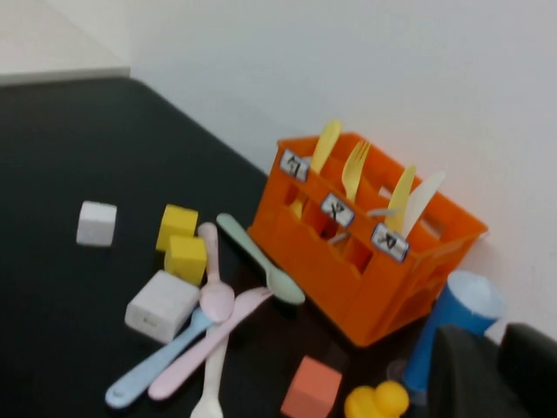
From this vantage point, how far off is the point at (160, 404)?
About 41.0 centimeters
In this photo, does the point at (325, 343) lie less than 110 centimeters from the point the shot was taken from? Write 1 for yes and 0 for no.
1
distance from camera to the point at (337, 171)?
About 61.0 centimeters
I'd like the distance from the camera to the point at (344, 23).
About 62.3 centimeters
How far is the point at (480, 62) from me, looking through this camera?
About 54.1 centimeters
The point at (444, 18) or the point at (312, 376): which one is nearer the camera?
The point at (312, 376)
